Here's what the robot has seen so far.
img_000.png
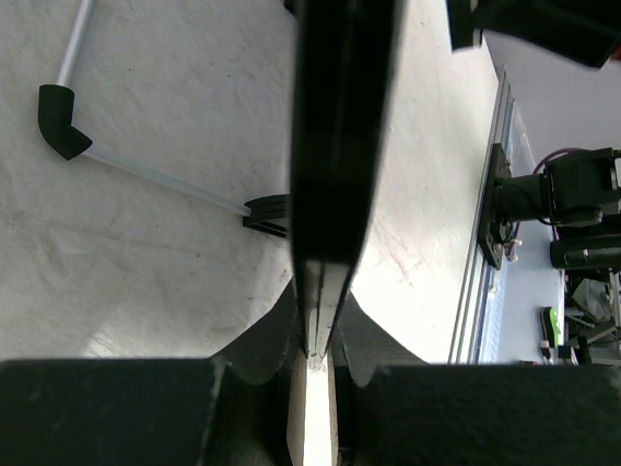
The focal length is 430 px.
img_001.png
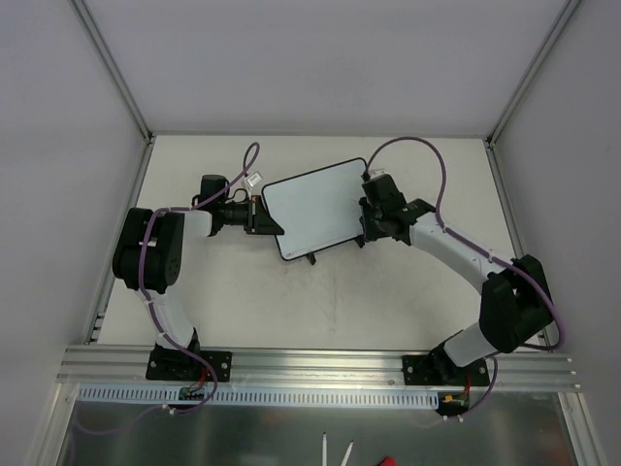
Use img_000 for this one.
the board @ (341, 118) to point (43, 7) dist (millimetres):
159
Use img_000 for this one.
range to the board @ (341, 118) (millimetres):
50
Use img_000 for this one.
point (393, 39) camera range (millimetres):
46
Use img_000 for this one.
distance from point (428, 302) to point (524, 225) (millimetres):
426
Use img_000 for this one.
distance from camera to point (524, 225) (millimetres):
722
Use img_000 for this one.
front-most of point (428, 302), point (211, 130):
point (211, 130)
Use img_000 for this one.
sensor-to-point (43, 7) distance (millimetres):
154
